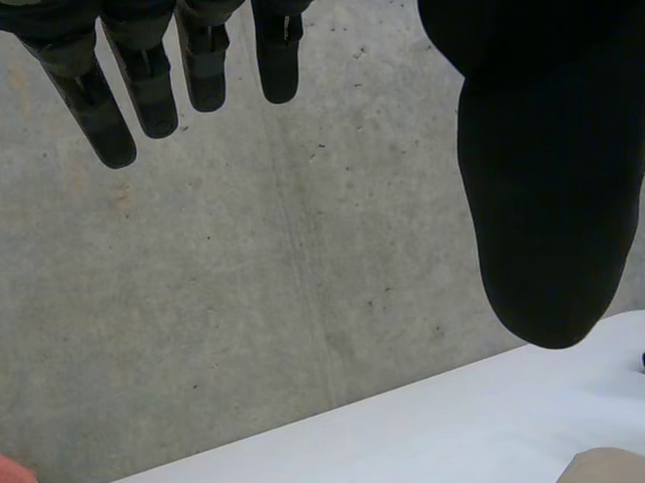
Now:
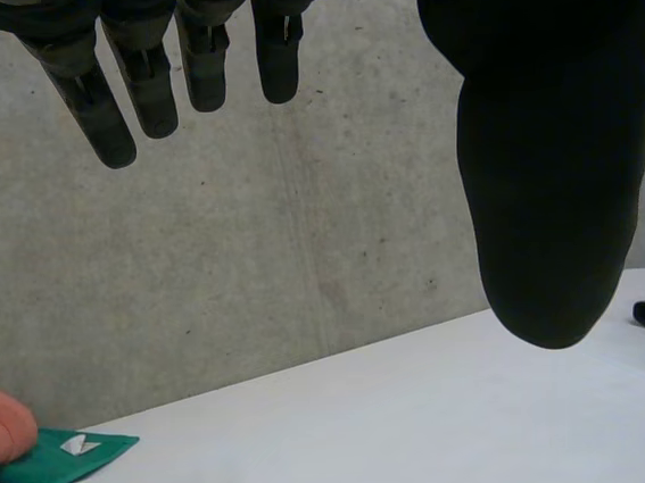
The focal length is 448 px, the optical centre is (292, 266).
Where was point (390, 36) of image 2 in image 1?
[389, 92]
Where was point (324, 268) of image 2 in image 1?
[331, 318]
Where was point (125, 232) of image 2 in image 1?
[133, 288]
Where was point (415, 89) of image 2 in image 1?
[415, 140]
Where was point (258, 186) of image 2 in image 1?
[264, 239]
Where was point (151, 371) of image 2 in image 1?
[158, 427]
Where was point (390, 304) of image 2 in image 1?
[398, 352]
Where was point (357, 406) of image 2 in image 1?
[368, 465]
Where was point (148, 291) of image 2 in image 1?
[155, 346]
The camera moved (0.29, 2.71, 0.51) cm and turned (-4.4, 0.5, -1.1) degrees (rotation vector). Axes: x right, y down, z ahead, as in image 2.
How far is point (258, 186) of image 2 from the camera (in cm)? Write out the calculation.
Match in image 1: (264, 239)
Lens distortion: small
With the camera's turn undone = (264, 239) rotated by (4.4, -0.5, 1.1) degrees = (261, 204)
Parallax in y = 204 − 186 = 18 px
Pixels from centre = 204 − 266 = -62 px
Depth = (focal length × move down − pixels from centre × move ahead) ÷ parallax = (448 × 2.71 − (-62) × 0.51) ÷ 18 = (1214.08 − (-31.62)) ÷ 18 = 1245.7 ÷ 18 = 69.2 cm
